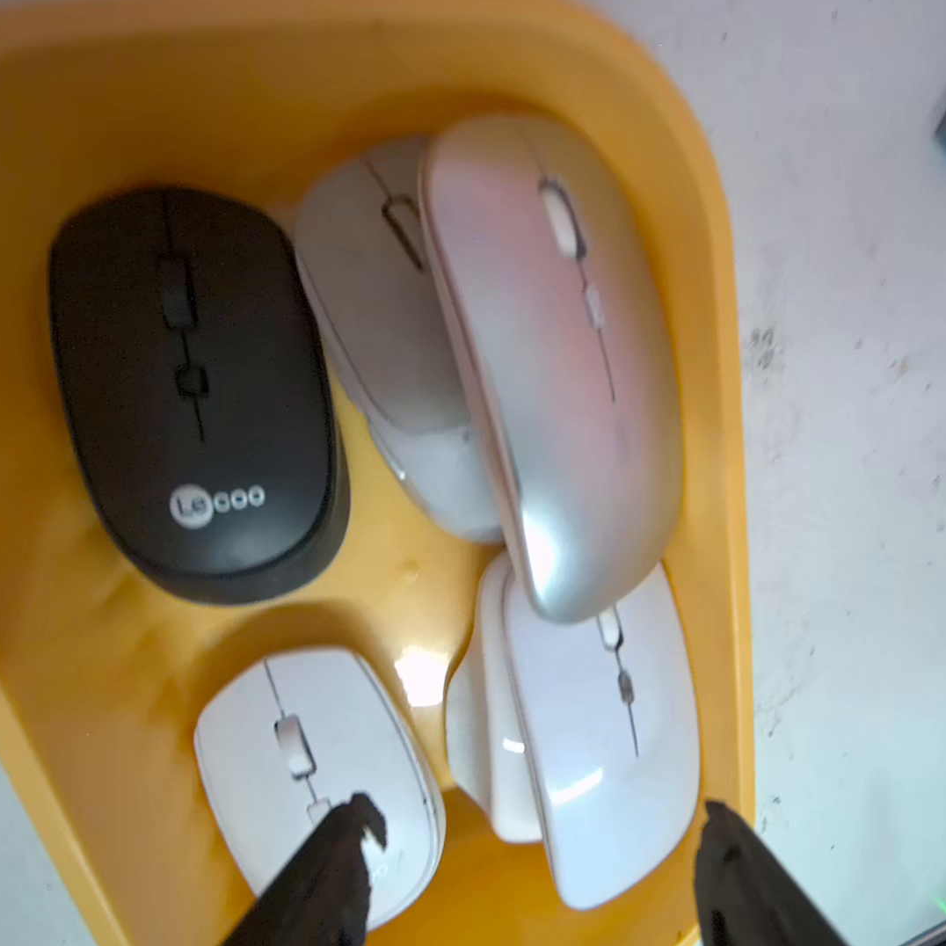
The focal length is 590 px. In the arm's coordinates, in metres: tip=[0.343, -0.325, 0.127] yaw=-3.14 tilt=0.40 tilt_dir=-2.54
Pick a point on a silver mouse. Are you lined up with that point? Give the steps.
Silver mouse: pixel (562, 357)
Going straight down, the gripper lands at: (420, 590)
Gap right in the picture ≈ 0.024 m
Gap up in the picture ≈ 0.071 m
Picture right, in the arm's axes = (cos(yaw), sin(yaw)) = (cos(-3.14), sin(-3.14)) = (-1.000, -0.002)
Picture up, in the arm's axes = (-sin(yaw), cos(yaw)) = (0.002, -1.000)
Move = gap right × picture right + gap up × picture up = 0.024 × (-1.000, -0.002) + 0.071 × (0.002, -1.000) = (-0.024, -0.071) m
New position = tip + move = (0.343, -0.325) + (-0.024, -0.071) = (0.319, -0.396) m
Distance to move = √((-0.024)² + (-0.071)²) = 0.075 m
Lined up (within 0.02 m)? 0.075 ≥ 0.02, so no
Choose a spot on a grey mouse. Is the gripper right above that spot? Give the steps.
Grey mouse: pixel (379, 328)
Going straight down, the gripper lands at: (420, 590)
Gap right in the picture ≈ -0.011 m
Gap up in the picture ≈ 0.077 m
Picture right, in the arm's axes = (cos(yaw), sin(yaw)) = (cos(-3.14), sin(-3.14)) = (-1.000, -0.002)
Picture up, in the arm's axes = (-sin(yaw), cos(yaw)) = (0.002, -1.000)
Move = gap right × picture right + gap up × picture up = -0.011 × (-1.000, -0.002) + 0.077 × (0.002, -1.000) = (0.011, -0.077) m
New position = tip + move = (0.343, -0.325) + (0.011, -0.077) = (0.354, -0.402) m
Distance to move = √(0.011² + (-0.077)²) = 0.078 m
Lined up (within 0.02 m)? 0.078 ≥ 0.02, so no
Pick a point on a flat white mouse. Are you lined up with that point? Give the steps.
Flat white mouse: pixel (597, 758)
Going straight down, the gripper lands at: (420, 590)
Gap right in the picture ≈ 0.039 m
Gap up in the picture ≈ -0.032 m
Picture right, in the arm's axes = (cos(yaw), sin(yaw)) = (cos(-3.14), sin(-3.14)) = (-1.000, -0.002)
Picture up, in the arm's axes = (-sin(yaw), cos(yaw)) = (0.002, -1.000)
Move = gap right × picture right + gap up × picture up = 0.039 × (-1.000, -0.002) + (-0.032) × (0.002, -1.000) = (-0.039, 0.032) m
New position = tip + move = (0.343, -0.325) + (-0.039, 0.032) = (0.304, -0.293) m
Distance to move = √((-0.039)² + 0.032²) = 0.050 m
Lined up (within 0.02 m)? 0.050 ≥ 0.02, so no
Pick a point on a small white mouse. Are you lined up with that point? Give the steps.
Small white mouse: pixel (316, 749)
Going straight down, the gripper lands at: (420, 590)
Gap right in the picture ≈ -0.035 m
Gap up in the picture ≈ -0.035 m
Picture right, in the arm's axes = (cos(yaw), sin(yaw)) = (cos(-3.14), sin(-3.14)) = (-1.000, -0.002)
Picture up, in the arm's axes = (-sin(yaw), cos(yaw)) = (0.002, -1.000)
Move = gap right × picture right + gap up × picture up = -0.035 × (-1.000, -0.002) + (-0.035) × (0.002, -1.000) = (0.035, 0.035) m
New position = tip + move = (0.343, -0.325) + (0.035, 0.035) = (0.378, -0.290) m
Distance to move = √(0.035² + 0.035²) = 0.049 m
Lined up (within 0.02 m)? 0.049 ≥ 0.02, so no
